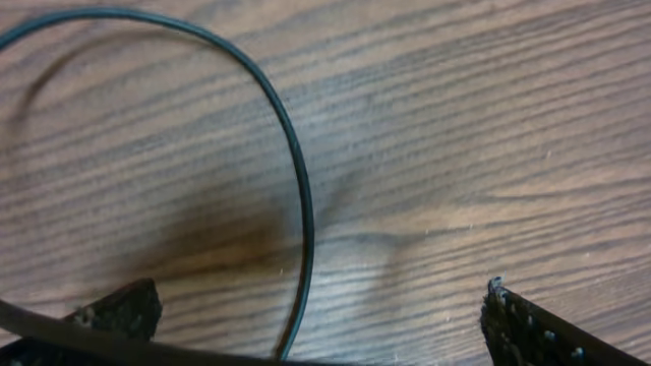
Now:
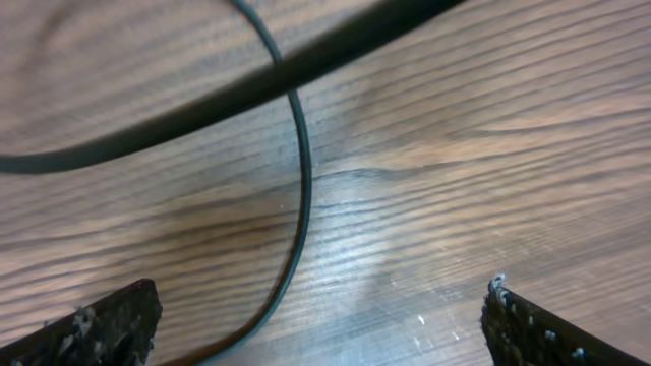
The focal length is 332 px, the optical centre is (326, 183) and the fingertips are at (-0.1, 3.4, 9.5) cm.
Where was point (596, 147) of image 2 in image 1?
[602, 216]
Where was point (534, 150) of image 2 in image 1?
[540, 218]
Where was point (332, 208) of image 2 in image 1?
[334, 275]
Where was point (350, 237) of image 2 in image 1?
[353, 306]
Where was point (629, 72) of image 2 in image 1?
[630, 141]
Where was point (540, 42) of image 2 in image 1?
[545, 108]
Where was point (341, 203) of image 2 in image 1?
[344, 270]
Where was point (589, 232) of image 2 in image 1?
[596, 304]
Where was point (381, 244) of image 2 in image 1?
[386, 315]
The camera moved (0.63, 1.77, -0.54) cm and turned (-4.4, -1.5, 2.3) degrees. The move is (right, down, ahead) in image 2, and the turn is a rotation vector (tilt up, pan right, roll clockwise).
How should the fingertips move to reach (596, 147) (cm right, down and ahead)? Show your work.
Same point in image 1: (602, 216)
Lens distortion: small
With the camera's turn undone = (602, 216) rotated by (4.4, 1.5, -2.3) degrees = (617, 179)
Shift in y = 179 - 147 = 32 px
Pixels from centre = 179 - 183 = -4 px
Depth = (focal length × move down - pixels from centre × move ahead) / shift = (332 × 1.77 - (-4) × (-0.54)) / 32 = (587.64 - 2.16) / 32 = 585.48 / 32 = 18.3 cm
Right of the camera ≈ 15.1 cm
Down from the camera ≈ -2.0 cm
From the fingertips = (right, down, depth) - fingertips = (15.1, -2.0, 18.3) - (-0.1, 3.4, 9.5) = (15.2, -5.4, 8.8) cm
Is that point where the fingertips would close? no
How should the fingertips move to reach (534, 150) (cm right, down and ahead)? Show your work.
Same point in image 1: (540, 218)
Lens distortion: small
With the camera's turn undone = (540, 218) rotated by (4.4, 1.5, -2.3) degrees = (552, 184)
Shift in y = 184 - 150 = 34 px
Pixels from centre = 184 - 183 = 1 px
Depth = (focal length × move down - pixels from centre × move ahead) / shift = (332 × 1.77 - 1 × (-0.54)) / 34 = (587.64 - (-0.54)) / 34 = 588.18 / 34 = 17.3 cm
Right of the camera ≈ 11.0 cm
Down from the camera ≈ -1.7 cm
From the fingertips = (right, down, depth) - fingertips = (11.0, -1.7, 17.3) - (-0.1, 3.4, 9.5) = (11.1, -5.1, 7.8) cm
Is that point where the fingertips would close? no
